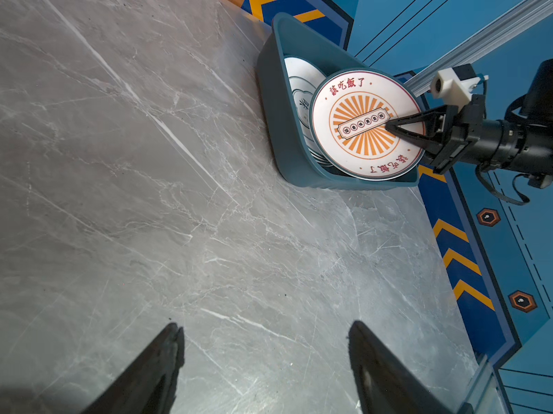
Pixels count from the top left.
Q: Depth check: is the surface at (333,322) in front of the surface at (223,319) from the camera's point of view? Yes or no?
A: No.
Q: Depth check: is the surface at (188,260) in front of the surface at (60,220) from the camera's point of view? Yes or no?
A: No.
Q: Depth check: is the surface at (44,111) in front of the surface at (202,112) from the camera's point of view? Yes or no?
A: Yes.
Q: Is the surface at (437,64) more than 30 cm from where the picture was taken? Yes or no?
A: Yes.
